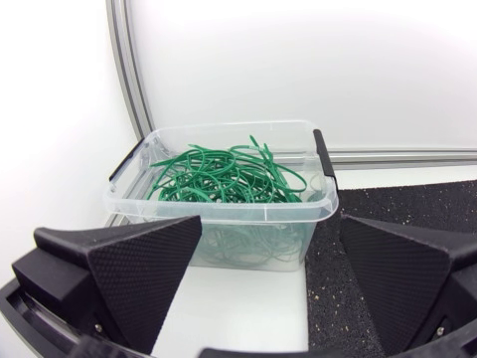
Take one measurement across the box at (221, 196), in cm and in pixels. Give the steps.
Physical span: about 22.8 cm
Edges: (218, 124), (224, 267)
Span in the image = sqrt((224 - 218)^2 + (267 - 124)^2) = 143 px
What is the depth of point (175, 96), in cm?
48.3
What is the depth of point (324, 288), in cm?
28.3
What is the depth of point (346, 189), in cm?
47.0
